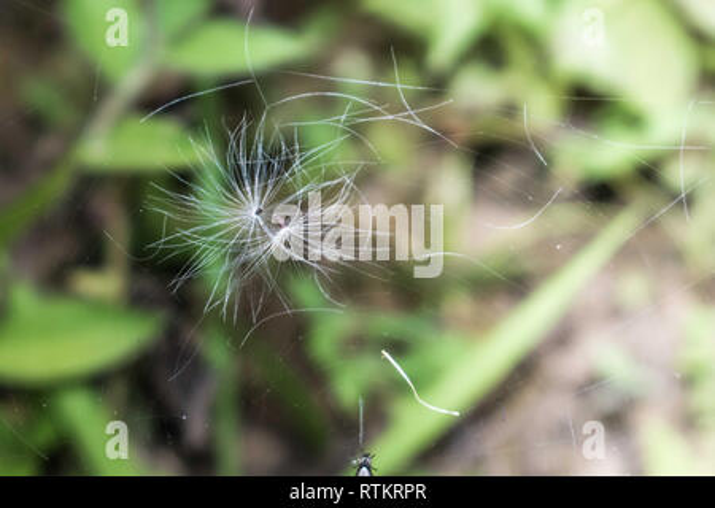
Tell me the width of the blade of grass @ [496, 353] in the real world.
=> 7 mm
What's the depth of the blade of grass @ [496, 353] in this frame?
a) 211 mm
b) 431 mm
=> a) 211 mm
